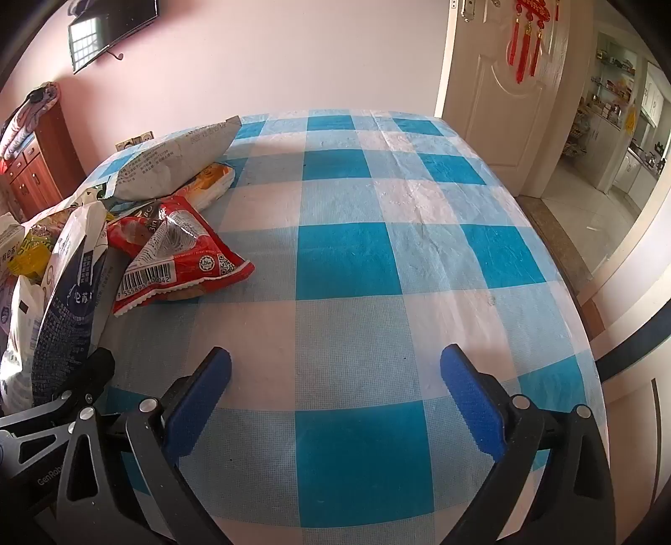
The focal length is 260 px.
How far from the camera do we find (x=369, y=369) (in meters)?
0.110

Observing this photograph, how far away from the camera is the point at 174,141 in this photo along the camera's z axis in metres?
0.153

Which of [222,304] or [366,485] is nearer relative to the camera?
[366,485]

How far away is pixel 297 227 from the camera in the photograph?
0.163 meters

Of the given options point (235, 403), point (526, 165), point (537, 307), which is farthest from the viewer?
point (526, 165)

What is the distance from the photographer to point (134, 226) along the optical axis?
0.112 metres

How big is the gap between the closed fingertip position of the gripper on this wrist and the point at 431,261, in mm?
73

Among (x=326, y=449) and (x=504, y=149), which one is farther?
(x=504, y=149)

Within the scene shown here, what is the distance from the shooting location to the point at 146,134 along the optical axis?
3.443 ft

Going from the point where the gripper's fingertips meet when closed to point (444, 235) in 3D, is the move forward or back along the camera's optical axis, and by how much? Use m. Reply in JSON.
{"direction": "forward", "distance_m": 0.031}

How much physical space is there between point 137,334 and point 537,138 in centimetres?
162.4

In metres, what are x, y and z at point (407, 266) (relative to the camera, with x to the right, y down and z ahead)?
(0.040, -0.007, 0.144)

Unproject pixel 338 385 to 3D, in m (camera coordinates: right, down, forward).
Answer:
(0.000, 0.047, 0.105)

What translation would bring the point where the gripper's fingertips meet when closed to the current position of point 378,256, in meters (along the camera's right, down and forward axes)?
(0.022, -0.048, 0.019)

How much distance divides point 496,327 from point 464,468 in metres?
0.076

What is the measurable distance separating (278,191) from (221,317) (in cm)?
10.9

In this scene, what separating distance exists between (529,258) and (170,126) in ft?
5.444

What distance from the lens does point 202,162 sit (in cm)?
17.6

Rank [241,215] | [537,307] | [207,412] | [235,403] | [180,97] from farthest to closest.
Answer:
[180,97], [241,215], [537,307], [235,403], [207,412]

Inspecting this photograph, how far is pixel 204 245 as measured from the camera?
119mm

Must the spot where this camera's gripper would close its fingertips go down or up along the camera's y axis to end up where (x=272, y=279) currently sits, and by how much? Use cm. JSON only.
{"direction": "up", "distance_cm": 3.5}

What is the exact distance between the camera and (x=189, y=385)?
0.238 feet

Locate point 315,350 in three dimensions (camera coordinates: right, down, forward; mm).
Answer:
(-11, 33, 115)

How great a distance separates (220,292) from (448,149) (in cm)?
26.5

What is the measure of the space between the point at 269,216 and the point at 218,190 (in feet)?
0.171

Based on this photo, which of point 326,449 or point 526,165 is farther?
point 526,165

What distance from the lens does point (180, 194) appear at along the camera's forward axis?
165 mm
